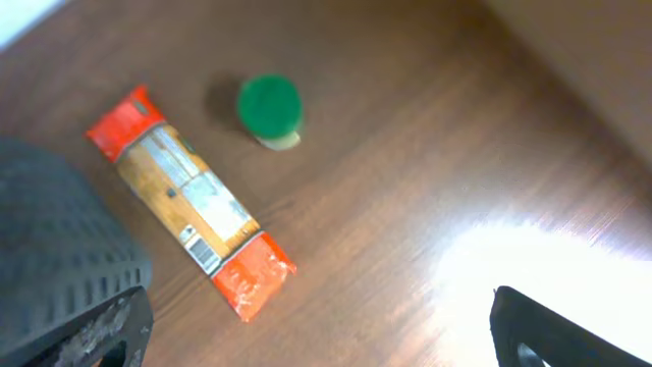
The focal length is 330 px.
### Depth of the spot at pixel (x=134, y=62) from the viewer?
44.0 centimetres

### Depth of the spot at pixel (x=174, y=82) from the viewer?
43.7 centimetres

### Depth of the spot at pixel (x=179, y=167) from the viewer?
39.4 centimetres

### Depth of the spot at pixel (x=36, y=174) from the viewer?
33.1 centimetres

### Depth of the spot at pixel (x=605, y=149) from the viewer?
42.3 centimetres

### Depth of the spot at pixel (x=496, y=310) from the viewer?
9.3 centimetres

